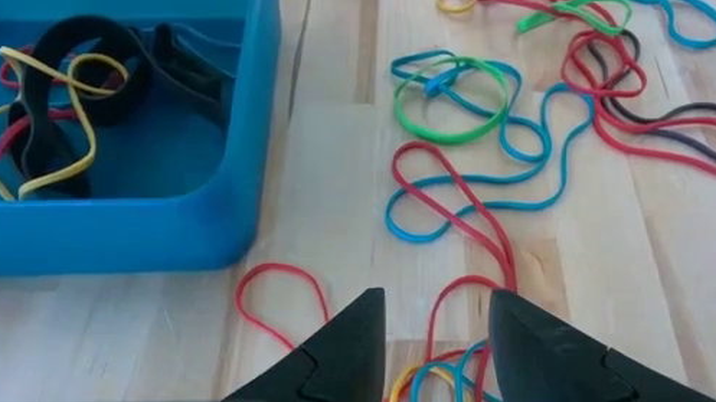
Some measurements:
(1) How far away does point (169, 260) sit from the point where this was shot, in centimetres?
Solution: 19.1
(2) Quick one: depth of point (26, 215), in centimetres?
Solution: 15.1
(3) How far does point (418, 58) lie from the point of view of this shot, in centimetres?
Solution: 27.1
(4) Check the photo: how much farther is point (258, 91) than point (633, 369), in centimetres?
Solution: 14.6
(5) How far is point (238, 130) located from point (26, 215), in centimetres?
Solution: 6.9
